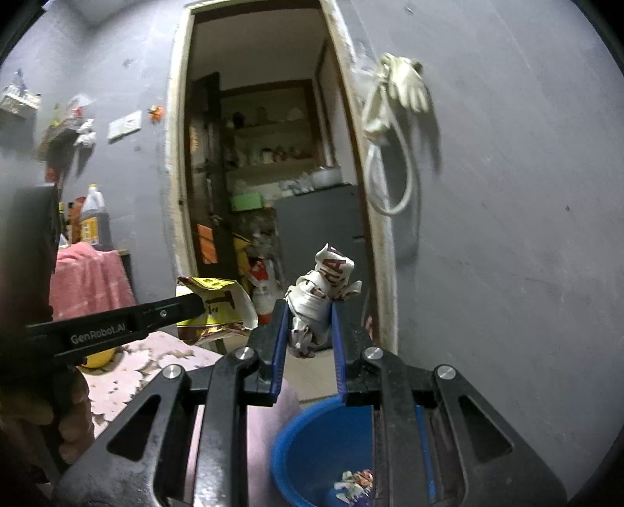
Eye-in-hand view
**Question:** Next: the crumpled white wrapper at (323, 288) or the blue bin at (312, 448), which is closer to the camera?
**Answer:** the crumpled white wrapper

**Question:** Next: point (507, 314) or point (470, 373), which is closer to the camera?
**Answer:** point (507, 314)

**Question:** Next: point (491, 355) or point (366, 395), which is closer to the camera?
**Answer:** point (366, 395)

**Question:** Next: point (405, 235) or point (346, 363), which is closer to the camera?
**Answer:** point (346, 363)

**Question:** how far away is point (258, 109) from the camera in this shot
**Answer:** 191.2 cm

